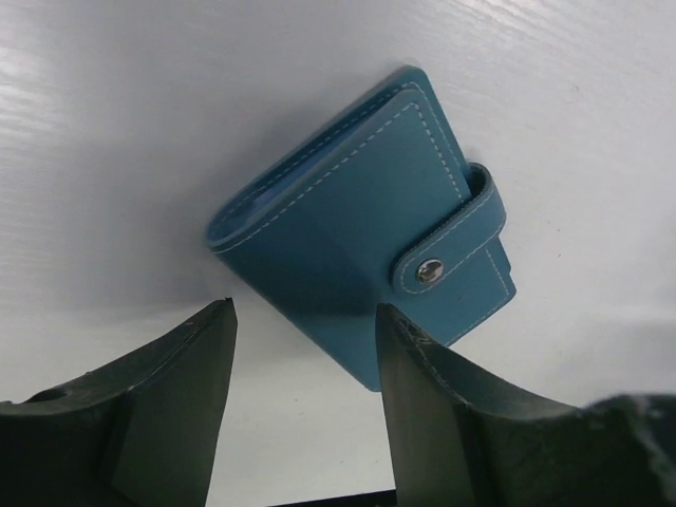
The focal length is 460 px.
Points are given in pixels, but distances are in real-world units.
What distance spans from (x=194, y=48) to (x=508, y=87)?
96mm

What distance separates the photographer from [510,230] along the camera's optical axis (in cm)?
18.6

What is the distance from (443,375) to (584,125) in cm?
12.7

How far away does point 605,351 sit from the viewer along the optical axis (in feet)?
0.91

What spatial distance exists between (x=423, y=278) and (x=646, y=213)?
131 mm

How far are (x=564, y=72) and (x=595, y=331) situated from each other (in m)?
0.16

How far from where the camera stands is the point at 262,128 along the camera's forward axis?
12.7cm

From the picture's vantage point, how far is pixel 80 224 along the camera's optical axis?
4.87 inches

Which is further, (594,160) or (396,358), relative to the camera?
(594,160)

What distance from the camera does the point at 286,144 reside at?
131mm

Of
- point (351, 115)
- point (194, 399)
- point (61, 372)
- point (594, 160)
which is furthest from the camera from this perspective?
point (594, 160)

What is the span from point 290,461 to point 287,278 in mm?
135

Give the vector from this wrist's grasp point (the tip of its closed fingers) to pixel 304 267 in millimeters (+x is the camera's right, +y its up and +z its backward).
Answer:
(0, 14, 12)

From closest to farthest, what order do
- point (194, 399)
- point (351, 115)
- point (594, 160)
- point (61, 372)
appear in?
point (194, 399) < point (351, 115) < point (61, 372) < point (594, 160)

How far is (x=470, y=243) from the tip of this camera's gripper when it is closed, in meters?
0.06

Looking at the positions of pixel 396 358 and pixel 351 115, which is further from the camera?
pixel 351 115

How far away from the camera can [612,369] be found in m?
0.29

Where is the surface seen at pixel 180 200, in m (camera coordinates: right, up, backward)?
(-0.045, 0.015, -0.130)

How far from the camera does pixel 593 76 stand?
0.511 feet

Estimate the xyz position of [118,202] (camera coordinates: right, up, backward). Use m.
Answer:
(-0.061, 0.014, -0.124)

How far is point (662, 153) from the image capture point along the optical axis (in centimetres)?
19.1

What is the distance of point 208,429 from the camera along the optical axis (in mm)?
111

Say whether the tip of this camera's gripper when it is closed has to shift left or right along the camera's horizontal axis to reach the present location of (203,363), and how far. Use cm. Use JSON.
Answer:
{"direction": "left", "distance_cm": 2.1}

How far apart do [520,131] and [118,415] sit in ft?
0.49

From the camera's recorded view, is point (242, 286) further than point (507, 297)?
No

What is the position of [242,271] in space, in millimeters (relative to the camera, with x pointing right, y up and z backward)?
(-28, -5, -131)

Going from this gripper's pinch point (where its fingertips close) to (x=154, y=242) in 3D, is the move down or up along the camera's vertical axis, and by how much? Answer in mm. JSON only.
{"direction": "up", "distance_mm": 22}
